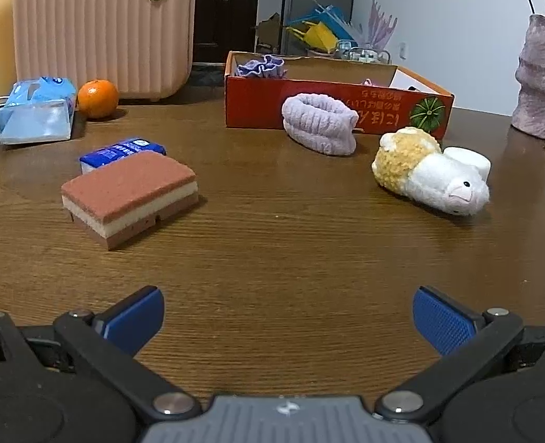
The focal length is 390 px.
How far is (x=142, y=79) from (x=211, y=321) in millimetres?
461

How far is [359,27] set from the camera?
2.574 meters

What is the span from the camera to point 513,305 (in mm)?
247

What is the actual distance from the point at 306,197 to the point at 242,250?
0.331 ft

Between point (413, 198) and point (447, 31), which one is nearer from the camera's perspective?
point (413, 198)

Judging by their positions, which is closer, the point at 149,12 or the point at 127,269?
the point at 127,269

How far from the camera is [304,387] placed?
0.193m

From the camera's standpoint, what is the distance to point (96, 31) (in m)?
0.504

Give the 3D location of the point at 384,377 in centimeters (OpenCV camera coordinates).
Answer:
(6.1, 8.7, 19.9)

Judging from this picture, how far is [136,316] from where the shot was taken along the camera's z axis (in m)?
0.117

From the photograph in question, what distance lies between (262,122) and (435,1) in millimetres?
1466

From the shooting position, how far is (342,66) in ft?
2.250

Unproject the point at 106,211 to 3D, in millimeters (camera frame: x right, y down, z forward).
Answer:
(-119, -6, 262)

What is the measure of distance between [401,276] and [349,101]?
300mm

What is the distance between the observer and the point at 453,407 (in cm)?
5.7

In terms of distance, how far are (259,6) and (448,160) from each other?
4.677 metres

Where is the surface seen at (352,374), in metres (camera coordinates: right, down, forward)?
(0.043, 0.085, 0.202)

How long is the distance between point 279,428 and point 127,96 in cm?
60.9

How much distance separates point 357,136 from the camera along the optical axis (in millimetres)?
514

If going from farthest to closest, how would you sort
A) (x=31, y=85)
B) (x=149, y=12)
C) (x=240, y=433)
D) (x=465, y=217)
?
(x=149, y=12)
(x=31, y=85)
(x=465, y=217)
(x=240, y=433)

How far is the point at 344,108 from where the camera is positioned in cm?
45.3

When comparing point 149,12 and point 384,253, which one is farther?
point 149,12

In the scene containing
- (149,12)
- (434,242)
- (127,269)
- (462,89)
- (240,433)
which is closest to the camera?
(240,433)
